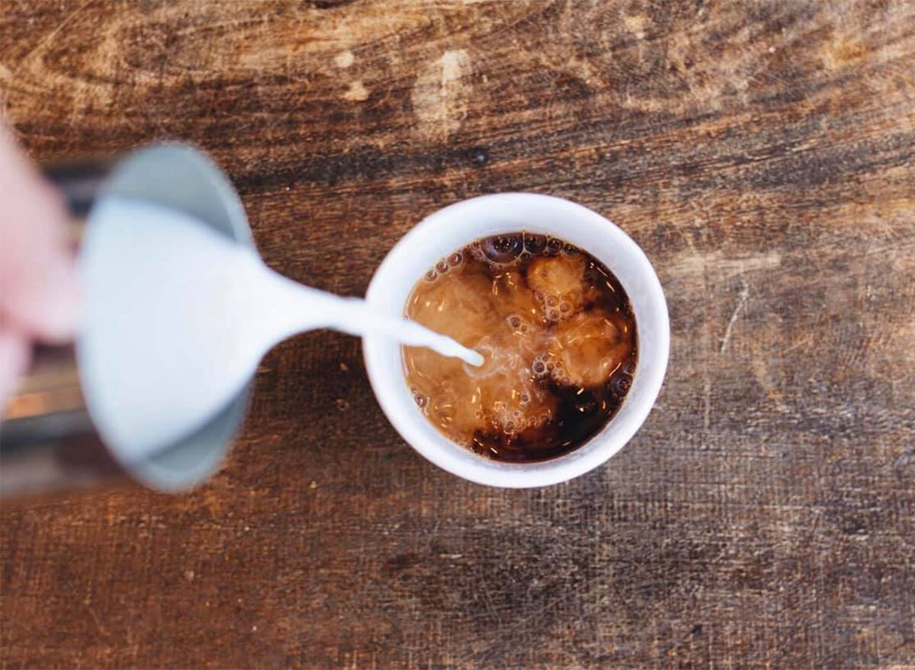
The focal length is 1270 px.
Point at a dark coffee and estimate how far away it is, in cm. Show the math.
Position in the image: (522, 346)
Edge pixels: (513, 460), (531, 235)
Apparent span = √((531 - 513)² + (460 - 235)²) = 226 px
Physical span ≈ 6.6 cm
Depth = focal length · physical span / apparent span = 1270 · 6.6 / 226 = 37.1 cm
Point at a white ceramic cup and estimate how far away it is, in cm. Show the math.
Position in the image: (495, 223)
Edge pixels: (363, 338), (668, 319)
Apparent span = √((668 - 363)² + (338 - 319)²) = 306 px
Physical span ≈ 8.3 cm
Depth = focal length · physical span / apparent span = 1270 · 8.3 / 306 = 34.4 cm
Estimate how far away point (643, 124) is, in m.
0.40
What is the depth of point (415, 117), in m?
0.40
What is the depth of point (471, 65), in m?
0.40
